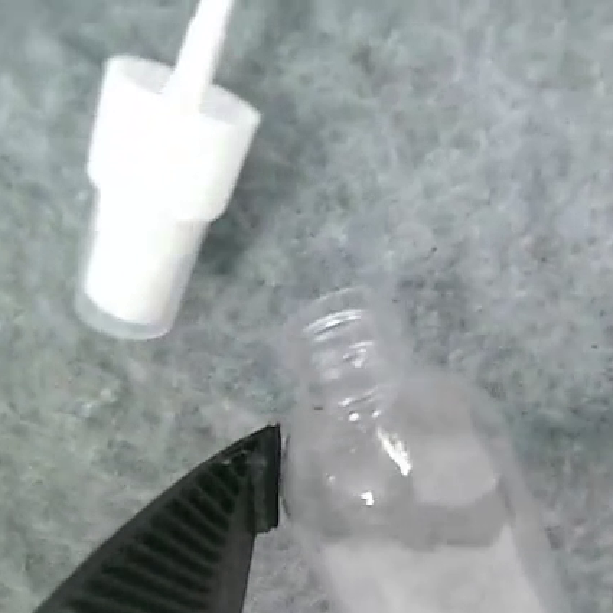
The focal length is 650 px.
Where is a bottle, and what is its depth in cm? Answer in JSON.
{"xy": [410, 508], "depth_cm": 13.2}
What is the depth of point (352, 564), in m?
0.14
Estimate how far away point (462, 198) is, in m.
0.12
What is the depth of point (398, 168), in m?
0.12
